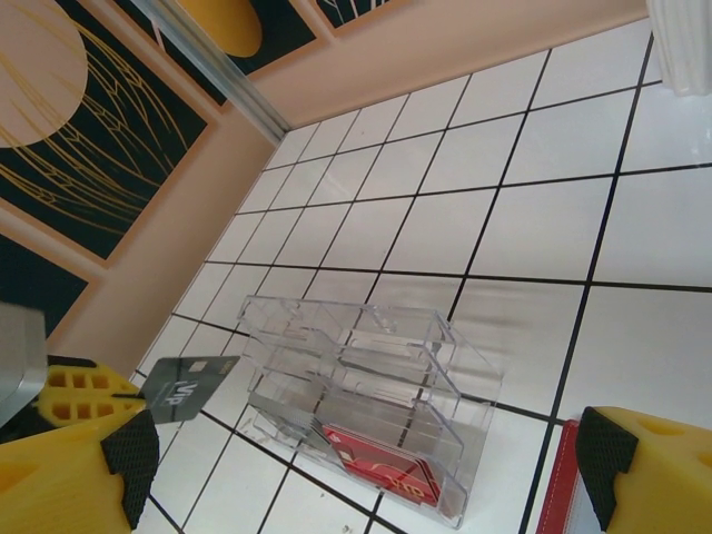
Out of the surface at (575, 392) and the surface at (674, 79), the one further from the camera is the surface at (674, 79).
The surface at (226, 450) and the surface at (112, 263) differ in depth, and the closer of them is the surface at (226, 450).
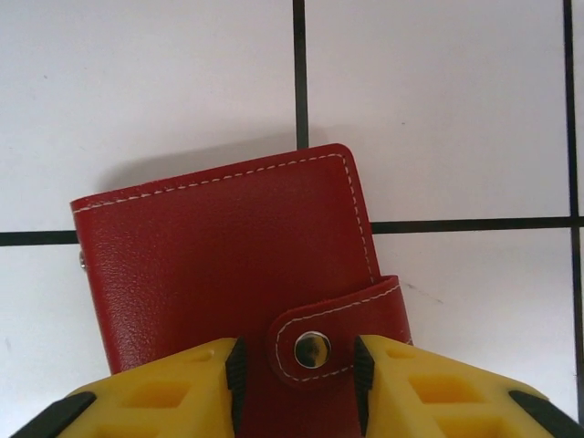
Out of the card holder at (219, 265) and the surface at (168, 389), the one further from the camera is the card holder at (219, 265).
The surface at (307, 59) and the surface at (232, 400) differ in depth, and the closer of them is the surface at (232, 400).
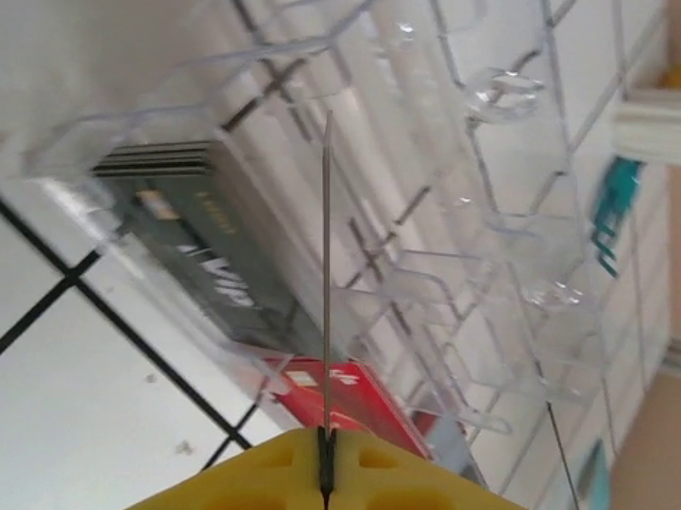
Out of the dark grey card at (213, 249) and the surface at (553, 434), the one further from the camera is the surface at (553, 434).
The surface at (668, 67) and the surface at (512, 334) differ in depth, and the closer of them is the surface at (512, 334).
